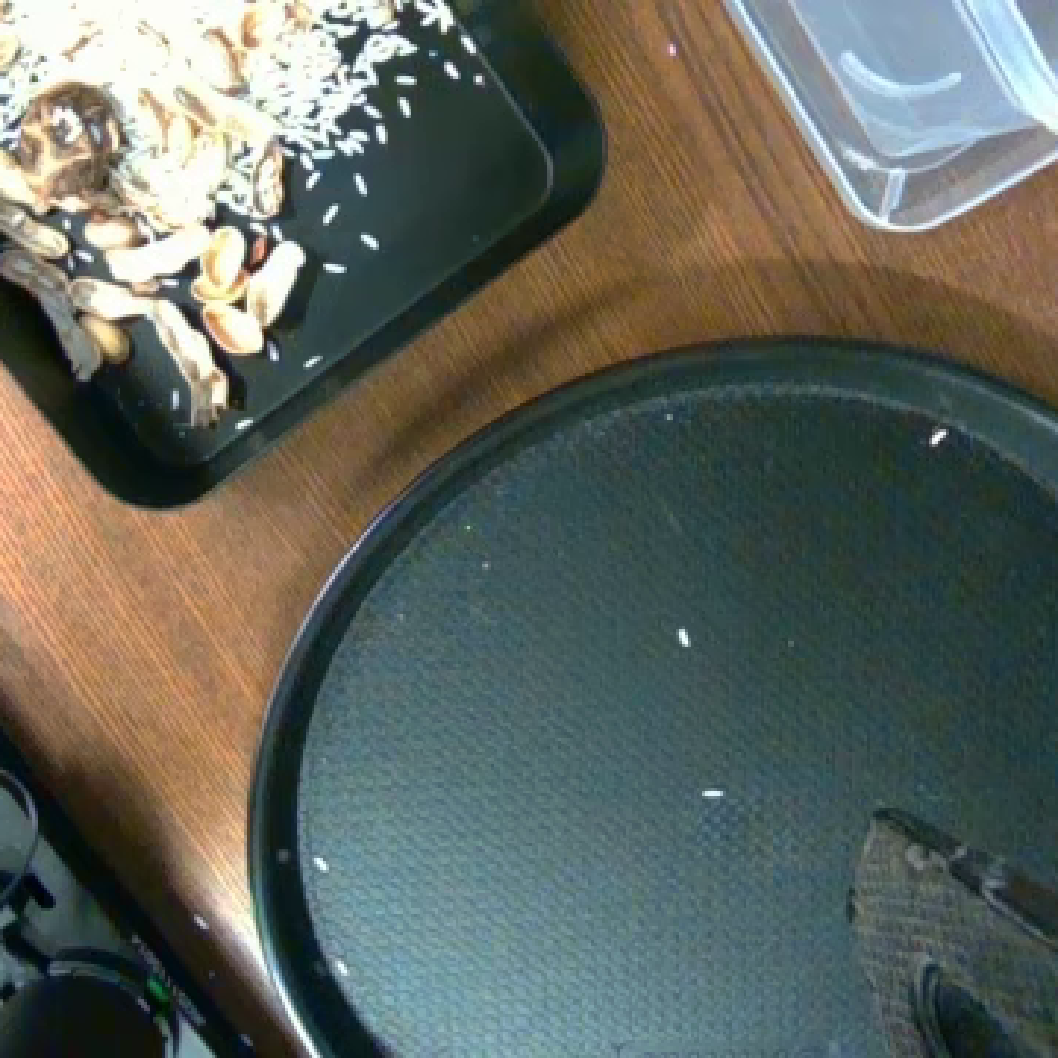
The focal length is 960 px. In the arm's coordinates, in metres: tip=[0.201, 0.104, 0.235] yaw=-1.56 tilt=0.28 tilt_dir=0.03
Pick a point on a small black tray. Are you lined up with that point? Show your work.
Small black tray: pixel (486, 174)
Going straight down, the gripper lands at: (406, 511)
Offset right in the image ≈ 0.025 m
Offset up in the image ≈ 0.113 m
Image right, in the arm's axes = (cos(yaw), sin(yaw)) = (cos(-1.56), sin(-1.56)) = (0.011, -1.000)
Image up, in the arm's axes = (-sin(yaw), cos(yaw)) = (1.000, 0.011)
Move = offset right * image right + offset up * image up = 0.025 * (0.011, -1.000) + 0.113 * (1.000, 0.011) = (0.113, -0.024) m
Goal = tip + move = (0.201, 0.104) + (0.113, -0.024) = (0.314, 0.080) m
Length of the move = sqrt(0.113^2 + (-0.024)^2) = 0.116 m
Lined up (within 0.02 m)? 0.116 >= 0.02, so no
